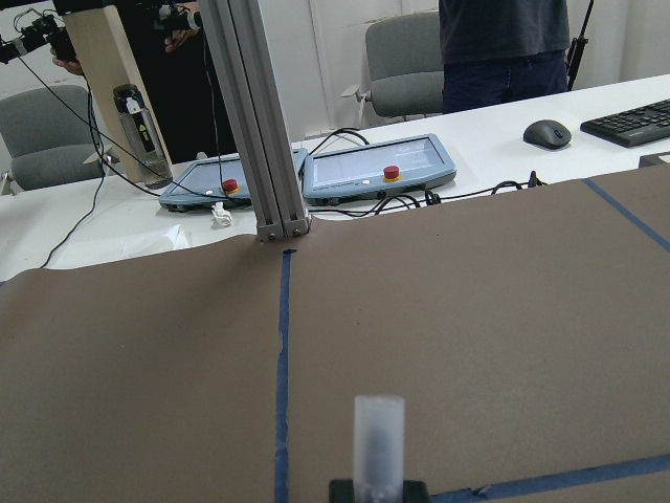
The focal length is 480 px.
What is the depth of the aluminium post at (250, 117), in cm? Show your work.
Physical size ~ 5.9 cm
Endpoints: (231, 122), (282, 110)
Size in pixels = sqrt((282 - 231)**2 + (122 - 110)**2) = 52 px
Distance = focal length * physical size / size in pixels = 480 * 5.9 / 52 = 54.5 cm
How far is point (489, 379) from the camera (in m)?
0.388
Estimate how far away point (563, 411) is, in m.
0.352
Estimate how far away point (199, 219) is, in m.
0.978
